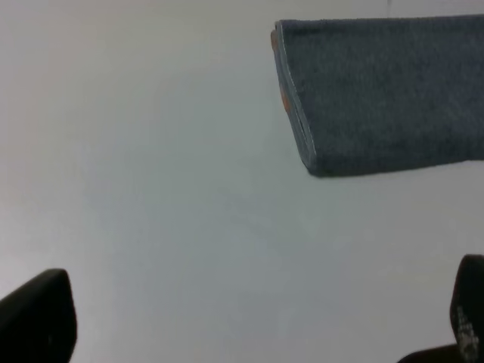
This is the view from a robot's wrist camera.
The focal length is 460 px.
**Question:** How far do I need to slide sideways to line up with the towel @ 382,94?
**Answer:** right by 12.3 centimetres

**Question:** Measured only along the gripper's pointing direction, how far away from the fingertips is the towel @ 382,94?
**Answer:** ~31.5 centimetres

